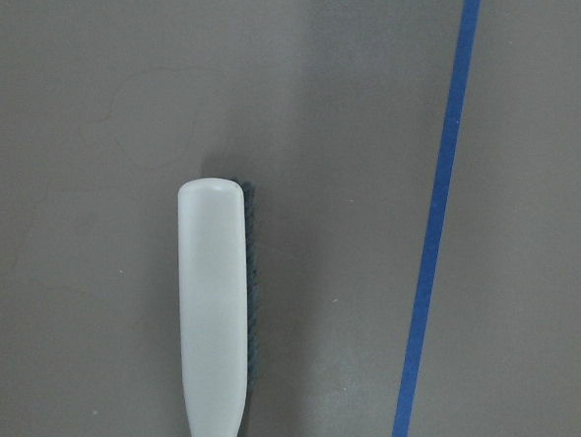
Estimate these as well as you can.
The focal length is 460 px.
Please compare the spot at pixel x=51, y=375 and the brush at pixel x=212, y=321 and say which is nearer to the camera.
The brush at pixel x=212, y=321 is nearer.

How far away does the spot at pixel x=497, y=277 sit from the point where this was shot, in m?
About 0.295 meters from the camera.

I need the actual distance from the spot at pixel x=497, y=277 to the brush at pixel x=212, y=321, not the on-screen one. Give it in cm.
18.3 centimeters

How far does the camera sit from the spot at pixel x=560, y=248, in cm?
Roughly 29.1 centimeters from the viewpoint.

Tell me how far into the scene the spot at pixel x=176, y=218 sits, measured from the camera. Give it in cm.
It's roughly 31.1 centimeters from the lens.

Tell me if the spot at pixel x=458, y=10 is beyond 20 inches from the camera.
nope

